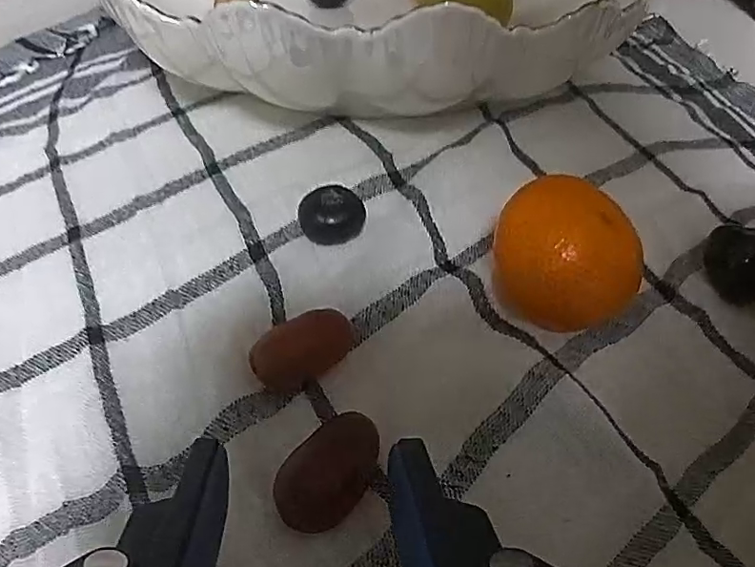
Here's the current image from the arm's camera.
To pick up the dark round fruit @ (332,214), how wide is it across? Answer in a sentence.
Answer: The dark round fruit @ (332,214) is roughly 0.9 inches across.
For the orange fruit @ (564,244) and the dark round fruit @ (332,214), whose distance to the camera is larger? Answer in a sentence.
Answer: Given the orange fruit @ (564,244) and the dark round fruit @ (332,214), the farther one from the lens is the dark round fruit.
